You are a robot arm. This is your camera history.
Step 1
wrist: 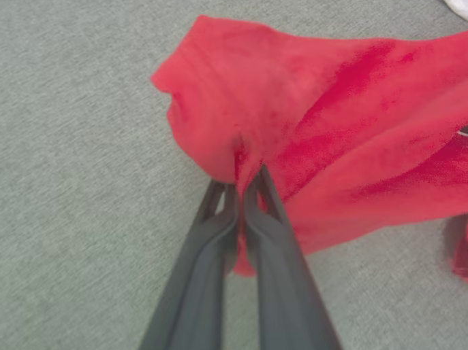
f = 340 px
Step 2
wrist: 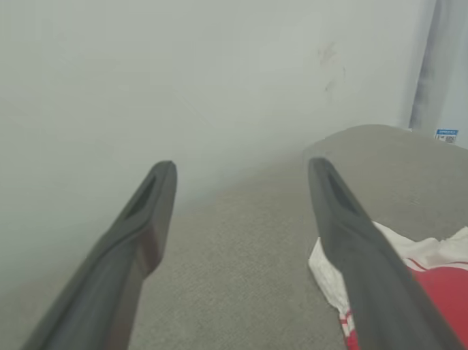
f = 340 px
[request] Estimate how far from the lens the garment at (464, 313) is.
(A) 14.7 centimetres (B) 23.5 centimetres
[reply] B
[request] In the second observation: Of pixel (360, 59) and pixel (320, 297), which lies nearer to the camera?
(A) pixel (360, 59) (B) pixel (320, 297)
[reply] B
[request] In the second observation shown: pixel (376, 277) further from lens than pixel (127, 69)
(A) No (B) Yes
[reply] A
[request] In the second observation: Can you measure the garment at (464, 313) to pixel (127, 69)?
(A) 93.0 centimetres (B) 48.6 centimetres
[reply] B
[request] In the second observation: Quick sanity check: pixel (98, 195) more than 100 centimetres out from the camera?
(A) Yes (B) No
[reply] B
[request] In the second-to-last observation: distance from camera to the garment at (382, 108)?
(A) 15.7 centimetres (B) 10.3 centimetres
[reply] A
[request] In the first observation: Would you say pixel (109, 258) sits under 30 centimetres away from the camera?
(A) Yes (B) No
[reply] A
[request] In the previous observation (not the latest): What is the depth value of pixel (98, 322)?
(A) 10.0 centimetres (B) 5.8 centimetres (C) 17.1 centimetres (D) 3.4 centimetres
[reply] C
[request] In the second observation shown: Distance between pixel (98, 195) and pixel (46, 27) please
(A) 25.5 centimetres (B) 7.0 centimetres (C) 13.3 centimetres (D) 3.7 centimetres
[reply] A
